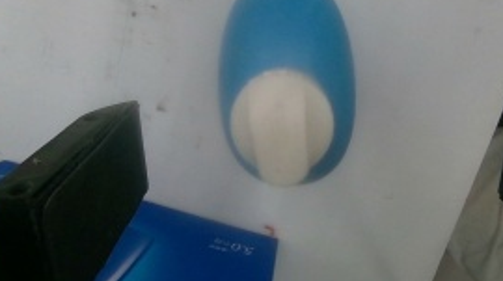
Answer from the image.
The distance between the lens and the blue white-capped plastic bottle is 129 millimetres.
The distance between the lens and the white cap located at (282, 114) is 121 millimetres.
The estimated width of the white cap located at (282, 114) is 33 millimetres.
